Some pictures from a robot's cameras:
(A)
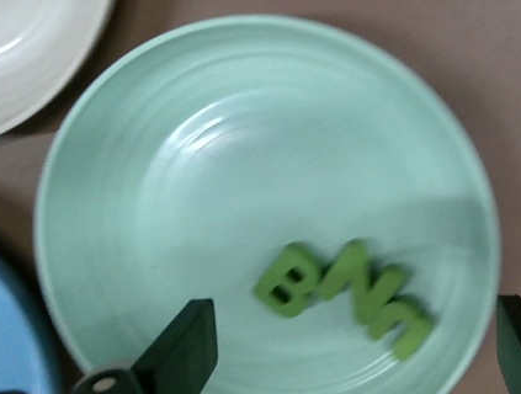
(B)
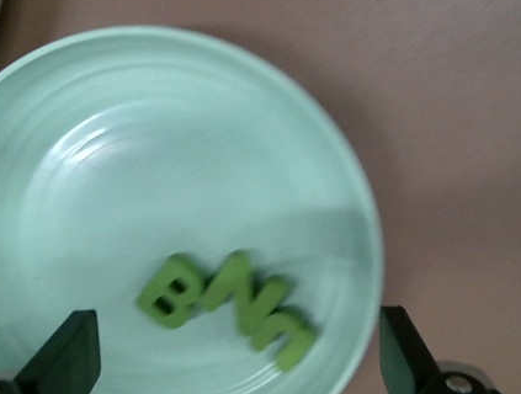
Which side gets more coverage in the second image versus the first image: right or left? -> Right.
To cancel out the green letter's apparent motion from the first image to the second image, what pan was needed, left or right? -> Left.
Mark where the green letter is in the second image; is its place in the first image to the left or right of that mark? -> Right.
